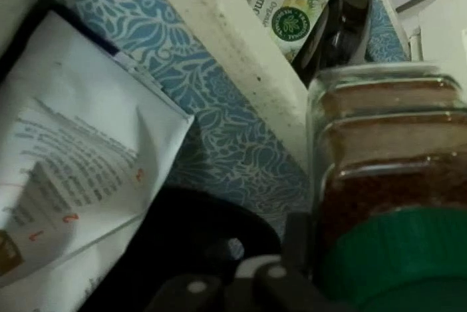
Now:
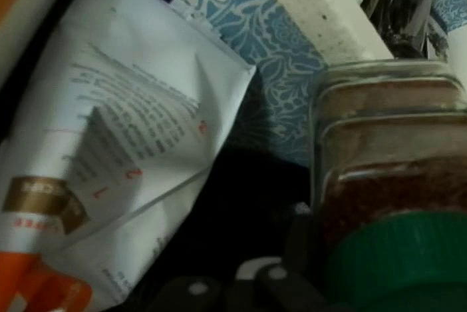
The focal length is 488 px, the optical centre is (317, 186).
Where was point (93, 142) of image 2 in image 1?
[33, 191]
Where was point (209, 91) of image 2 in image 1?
[148, 141]
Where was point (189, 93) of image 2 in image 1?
[128, 144]
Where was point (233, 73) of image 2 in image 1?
[172, 122]
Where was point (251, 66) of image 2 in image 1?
[189, 115]
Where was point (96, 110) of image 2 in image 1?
[39, 164]
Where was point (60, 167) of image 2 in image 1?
[1, 218]
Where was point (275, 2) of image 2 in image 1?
[214, 62]
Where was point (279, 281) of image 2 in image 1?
on the gripper
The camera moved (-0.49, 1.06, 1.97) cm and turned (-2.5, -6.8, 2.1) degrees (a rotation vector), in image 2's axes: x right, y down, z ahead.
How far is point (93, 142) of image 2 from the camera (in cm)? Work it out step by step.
In image 1: (33, 191)
Lens distortion: small
Corrected for the turn = (33, 191) rotated by (2.5, 6.8, -2.1) degrees = (106, 179)
Parallax in y = 179 - 142 = 37 px
Pixels from centre = 179 - 186 = -7 px
Depth = (focal length · move down - pixels from centre · move ahead) / parallax = (488 · 1.06 - (-7) · 1.97) / 37 = (517.28 - (-13.79)) / 37 = 531.07 / 37 = 14.4 cm
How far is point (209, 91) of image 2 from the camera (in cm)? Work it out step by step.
In image 1: (148, 141)
Lens distortion: small
Corrected for the turn = (148, 141) rotated by (2.5, 6.8, -2.1) degrees = (208, 126)
Parallax in y = 126 - 91 = 35 px
Pixels from centre = 126 - 186 = -60 px
Depth = (focal length · move down - pixels from centre · move ahead) / parallax = (488 · 1.06 - (-60) · 1.97) / 35 = (517.28 - (-118.2)) / 35 = 635.48 / 35 = 18.2 cm
